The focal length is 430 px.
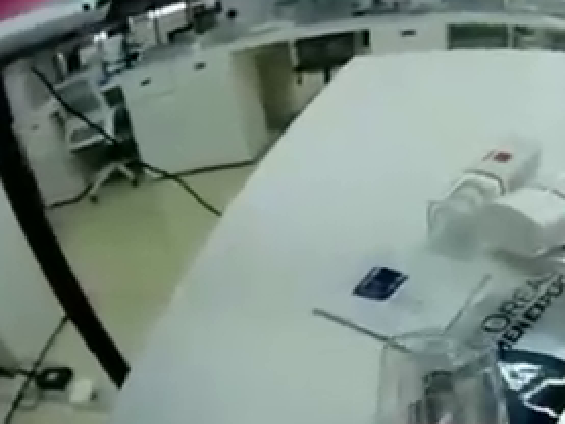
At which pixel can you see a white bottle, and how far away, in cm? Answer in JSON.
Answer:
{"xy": [437, 386], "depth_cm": 9.9}

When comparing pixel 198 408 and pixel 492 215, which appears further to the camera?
pixel 492 215

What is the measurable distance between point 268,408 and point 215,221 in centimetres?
205.3

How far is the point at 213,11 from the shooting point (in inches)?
191.05

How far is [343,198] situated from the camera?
307 millimetres

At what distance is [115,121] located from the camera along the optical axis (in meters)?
2.983

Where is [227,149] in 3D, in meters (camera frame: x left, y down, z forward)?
(0.364, -0.393, 2.732)

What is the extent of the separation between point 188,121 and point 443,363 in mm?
2745

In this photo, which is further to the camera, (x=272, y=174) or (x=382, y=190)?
(x=272, y=174)

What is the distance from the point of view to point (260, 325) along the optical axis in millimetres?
209

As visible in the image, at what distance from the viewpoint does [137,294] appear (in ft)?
5.894

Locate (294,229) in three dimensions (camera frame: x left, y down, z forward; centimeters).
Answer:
(-0.8, 1.1, 28.5)

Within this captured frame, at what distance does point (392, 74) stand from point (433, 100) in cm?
22.0

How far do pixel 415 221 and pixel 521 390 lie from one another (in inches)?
5.49

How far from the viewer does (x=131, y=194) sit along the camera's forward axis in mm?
2938

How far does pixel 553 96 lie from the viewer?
0.468m

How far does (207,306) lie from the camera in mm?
236

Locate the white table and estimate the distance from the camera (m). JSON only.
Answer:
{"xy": [237, 390], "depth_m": 0.175}

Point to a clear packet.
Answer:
(533, 302)

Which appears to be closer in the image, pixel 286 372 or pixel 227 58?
pixel 286 372
